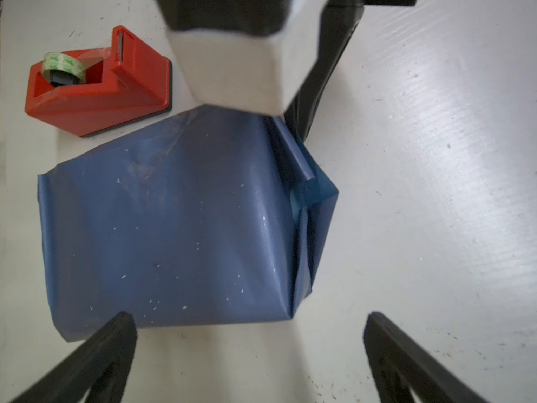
from the fingertips, is the red tape dispenser at (97,86) under 4 inches away
No.
